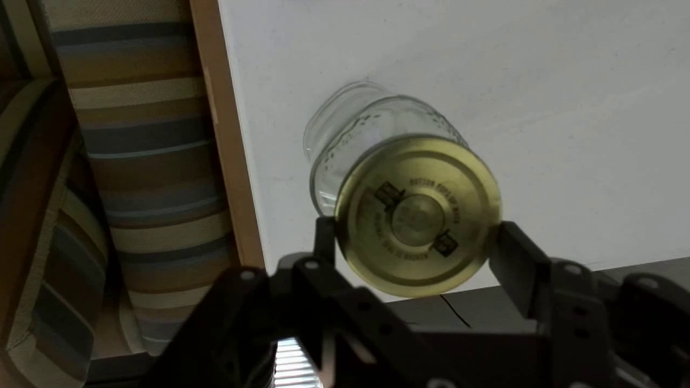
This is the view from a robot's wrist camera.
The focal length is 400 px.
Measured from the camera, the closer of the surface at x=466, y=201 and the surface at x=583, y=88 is the surface at x=466, y=201.
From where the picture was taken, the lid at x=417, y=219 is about 15.6cm away.
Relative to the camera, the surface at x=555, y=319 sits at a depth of 9.1cm.
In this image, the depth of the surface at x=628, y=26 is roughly 32.6cm.
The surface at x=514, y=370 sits 8.3cm from the camera.
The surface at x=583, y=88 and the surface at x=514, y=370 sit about 33.1cm from each other.
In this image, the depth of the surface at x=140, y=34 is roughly 32.8cm.
